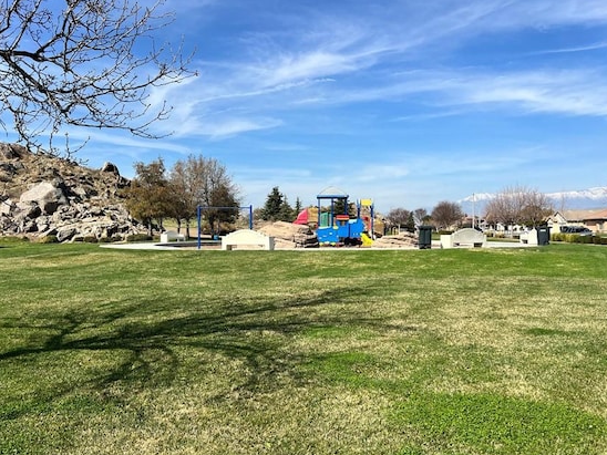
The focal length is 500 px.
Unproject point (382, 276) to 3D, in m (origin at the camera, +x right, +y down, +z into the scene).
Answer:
(2.35, 1.45, 14.65)

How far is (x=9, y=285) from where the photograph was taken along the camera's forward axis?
12.8 meters

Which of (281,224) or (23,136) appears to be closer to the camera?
(23,136)

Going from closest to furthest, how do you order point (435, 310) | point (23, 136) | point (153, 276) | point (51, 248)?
point (23, 136) → point (435, 310) → point (153, 276) → point (51, 248)

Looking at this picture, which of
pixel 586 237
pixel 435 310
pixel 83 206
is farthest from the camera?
pixel 83 206

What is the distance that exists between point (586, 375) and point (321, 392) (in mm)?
2691

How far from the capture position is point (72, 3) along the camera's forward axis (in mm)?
5073

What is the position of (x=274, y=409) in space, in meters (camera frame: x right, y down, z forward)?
(-0.24, 1.50, 4.09)

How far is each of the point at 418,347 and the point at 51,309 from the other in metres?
6.60

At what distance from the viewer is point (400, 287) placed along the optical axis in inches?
471

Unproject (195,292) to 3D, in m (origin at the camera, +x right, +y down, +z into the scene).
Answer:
(-2.42, 1.47, 11.20)

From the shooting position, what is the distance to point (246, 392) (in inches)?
177

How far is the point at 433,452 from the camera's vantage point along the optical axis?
3.29 meters

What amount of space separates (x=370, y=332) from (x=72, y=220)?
41043mm

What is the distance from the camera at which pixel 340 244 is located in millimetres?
29821

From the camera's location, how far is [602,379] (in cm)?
475

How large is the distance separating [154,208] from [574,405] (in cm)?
3954

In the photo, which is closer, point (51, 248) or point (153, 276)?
point (153, 276)

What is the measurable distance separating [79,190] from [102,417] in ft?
201

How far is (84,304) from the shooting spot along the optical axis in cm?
947

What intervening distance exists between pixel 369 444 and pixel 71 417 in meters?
2.36

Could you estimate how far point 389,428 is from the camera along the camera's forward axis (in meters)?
3.67

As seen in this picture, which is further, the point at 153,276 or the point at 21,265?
the point at 21,265
